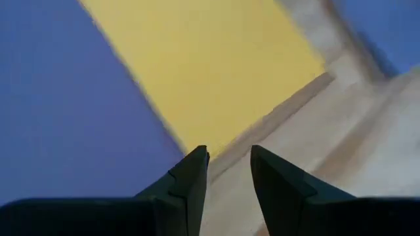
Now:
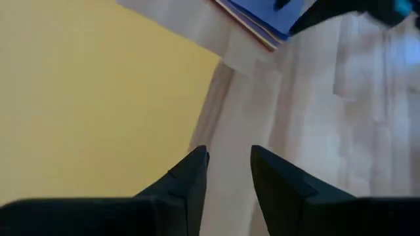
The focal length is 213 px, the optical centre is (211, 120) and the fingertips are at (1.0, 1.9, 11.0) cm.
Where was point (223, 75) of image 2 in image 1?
[317, 83]
